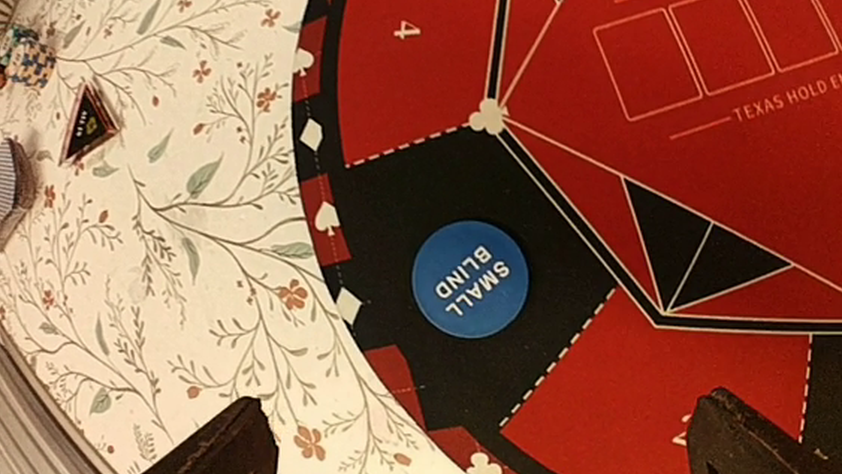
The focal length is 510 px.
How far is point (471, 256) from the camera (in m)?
0.207
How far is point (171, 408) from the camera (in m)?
0.233
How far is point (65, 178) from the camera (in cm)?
29.0
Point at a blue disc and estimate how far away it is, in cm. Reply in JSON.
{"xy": [470, 271], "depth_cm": 20.6}
